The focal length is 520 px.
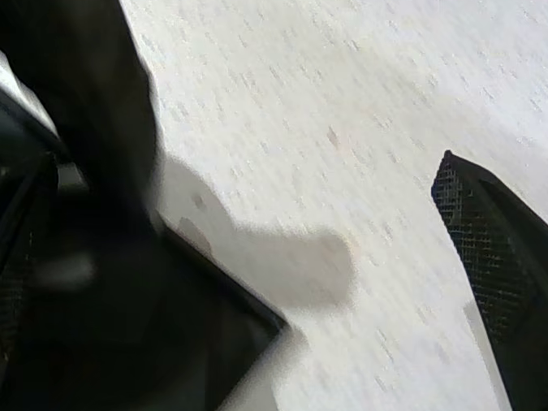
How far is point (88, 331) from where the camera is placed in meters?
0.199

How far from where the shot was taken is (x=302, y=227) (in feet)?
0.809

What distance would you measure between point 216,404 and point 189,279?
0.050 m

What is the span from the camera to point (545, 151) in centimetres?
28.8

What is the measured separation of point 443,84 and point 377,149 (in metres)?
0.063

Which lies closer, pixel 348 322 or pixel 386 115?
pixel 348 322

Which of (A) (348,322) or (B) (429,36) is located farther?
(B) (429,36)

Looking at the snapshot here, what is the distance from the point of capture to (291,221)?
248 millimetres

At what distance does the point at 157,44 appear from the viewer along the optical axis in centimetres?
29.0

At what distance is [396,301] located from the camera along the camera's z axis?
9.30 inches

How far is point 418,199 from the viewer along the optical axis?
263mm

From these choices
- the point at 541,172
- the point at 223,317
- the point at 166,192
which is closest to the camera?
the point at 223,317

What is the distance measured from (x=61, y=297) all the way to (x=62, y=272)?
0.010 m

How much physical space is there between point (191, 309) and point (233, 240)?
0.041 meters

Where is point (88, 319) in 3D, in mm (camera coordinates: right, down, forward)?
(-73, 45, 201)

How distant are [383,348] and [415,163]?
0.096 meters

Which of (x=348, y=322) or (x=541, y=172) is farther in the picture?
(x=541, y=172)

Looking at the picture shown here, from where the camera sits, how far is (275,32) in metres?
0.305

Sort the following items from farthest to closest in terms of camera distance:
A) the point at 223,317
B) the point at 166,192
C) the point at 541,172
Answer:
the point at 541,172, the point at 166,192, the point at 223,317

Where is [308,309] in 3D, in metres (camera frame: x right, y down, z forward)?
(0.014, 0.044, 0.228)

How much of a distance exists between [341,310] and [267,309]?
38 millimetres

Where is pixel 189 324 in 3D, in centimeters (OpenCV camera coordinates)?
(-3.4, 4.7, 20.9)

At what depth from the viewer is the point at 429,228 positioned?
10.09 inches
